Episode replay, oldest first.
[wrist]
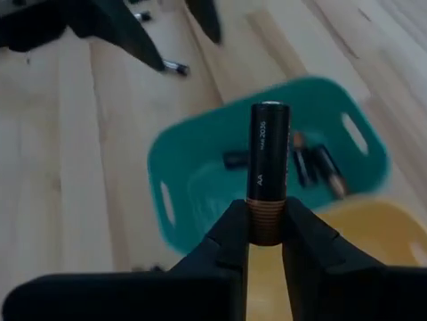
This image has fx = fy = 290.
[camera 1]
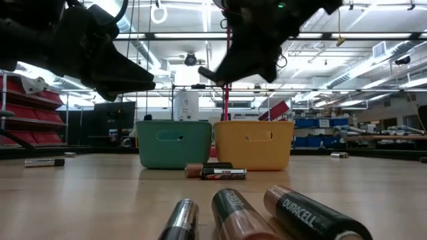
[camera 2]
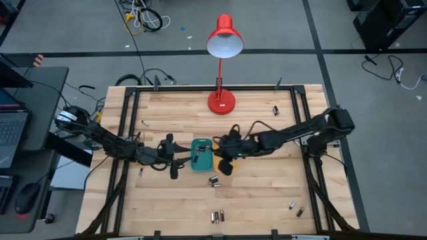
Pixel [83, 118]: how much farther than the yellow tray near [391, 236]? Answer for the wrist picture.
164 mm.
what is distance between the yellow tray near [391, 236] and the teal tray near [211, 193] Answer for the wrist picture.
142 mm.
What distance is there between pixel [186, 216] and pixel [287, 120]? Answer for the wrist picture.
163 mm.
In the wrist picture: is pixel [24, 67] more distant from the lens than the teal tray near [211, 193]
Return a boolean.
True
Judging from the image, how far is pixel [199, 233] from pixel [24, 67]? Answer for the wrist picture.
357 mm.
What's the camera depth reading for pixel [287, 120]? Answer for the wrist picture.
97 mm.
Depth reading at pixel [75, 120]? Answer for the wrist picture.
343 mm.
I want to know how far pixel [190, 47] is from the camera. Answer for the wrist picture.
356 mm.
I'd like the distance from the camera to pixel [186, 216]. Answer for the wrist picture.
241 mm.
